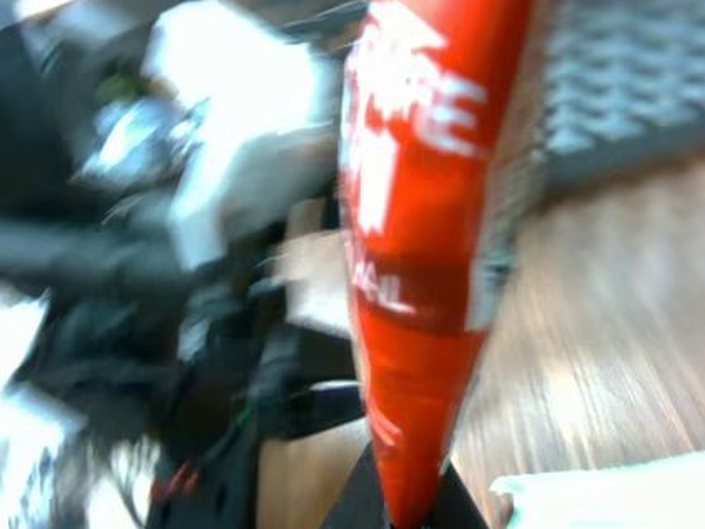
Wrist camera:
Prompt: How far is the spot at (624, 132) from where the picture was taken? Answer in inches.
Response: 14.9 inches, roughly.

Prompt: Which is farther away in this picture, the spot at (323, 449) or the spot at (291, 383)?
Response: The spot at (323, 449) sits farther back.

Prompt: How far is the spot at (624, 132) located from the spot at (650, 92)? Answer in inches.
Response: Roughly 1.5 inches.

Prompt: Does the gap between the lens and the spot at (27, 93) exceed 3 inches?
Response: yes

Prompt: What depth would a depth sensor at the camera report for the spot at (561, 197)? Answer in inches.
Response: Estimated at 16.7 inches.

